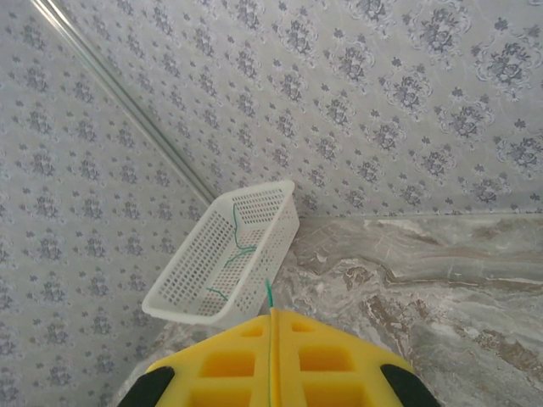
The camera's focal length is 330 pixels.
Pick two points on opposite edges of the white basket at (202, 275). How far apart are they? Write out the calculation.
Actual size ≈ 35.1 cm
Edge pixels: (189, 323), (284, 180)
Size in the image = √((284 − 189)² + (323 − 180)²) = 172 px
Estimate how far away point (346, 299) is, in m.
0.55
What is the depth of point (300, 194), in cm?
74.9
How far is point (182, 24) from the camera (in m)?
0.56
